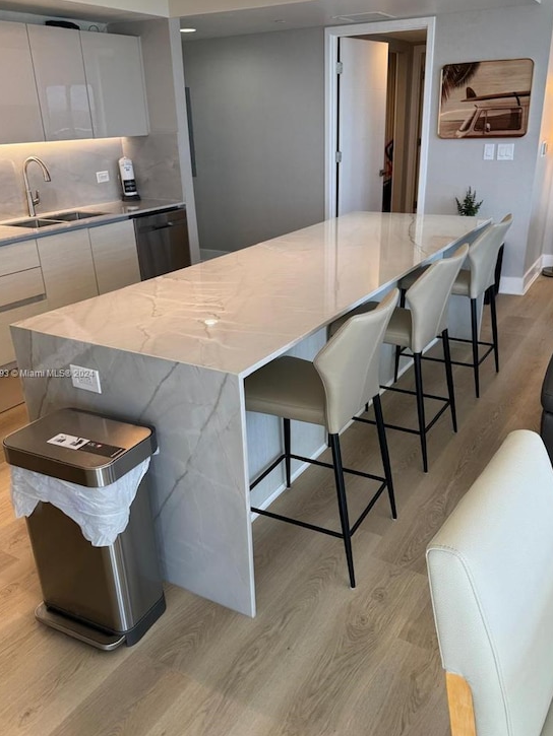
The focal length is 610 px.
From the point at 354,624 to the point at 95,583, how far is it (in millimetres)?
844

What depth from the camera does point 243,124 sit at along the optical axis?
6298 mm

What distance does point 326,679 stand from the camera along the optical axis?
1.82 meters

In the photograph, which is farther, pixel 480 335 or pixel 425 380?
pixel 480 335

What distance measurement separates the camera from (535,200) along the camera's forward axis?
531 cm

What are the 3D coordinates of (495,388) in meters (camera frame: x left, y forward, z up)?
(-1.32, 3.67, -0.12)

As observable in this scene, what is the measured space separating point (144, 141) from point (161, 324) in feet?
11.7

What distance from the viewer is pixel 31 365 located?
219 centimetres

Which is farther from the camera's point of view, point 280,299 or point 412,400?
point 412,400

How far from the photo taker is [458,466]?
2870 mm

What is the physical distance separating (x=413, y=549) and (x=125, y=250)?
323cm

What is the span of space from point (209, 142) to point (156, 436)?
5.31 meters

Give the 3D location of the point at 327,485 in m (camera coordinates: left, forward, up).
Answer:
(-0.23, 2.77, -0.54)

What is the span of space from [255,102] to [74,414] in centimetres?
505

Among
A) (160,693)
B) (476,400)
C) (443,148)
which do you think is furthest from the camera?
(443,148)

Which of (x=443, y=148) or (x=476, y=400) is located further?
(x=443, y=148)

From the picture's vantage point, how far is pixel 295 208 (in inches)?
248

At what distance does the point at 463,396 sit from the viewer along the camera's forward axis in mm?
3576

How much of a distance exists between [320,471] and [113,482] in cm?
135

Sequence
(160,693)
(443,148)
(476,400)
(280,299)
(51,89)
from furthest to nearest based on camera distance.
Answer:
(443,148) → (51,89) → (476,400) → (280,299) → (160,693)

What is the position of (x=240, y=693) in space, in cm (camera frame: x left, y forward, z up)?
(11, 178, -95)

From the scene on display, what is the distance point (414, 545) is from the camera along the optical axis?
2.36m

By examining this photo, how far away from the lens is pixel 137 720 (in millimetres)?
1711
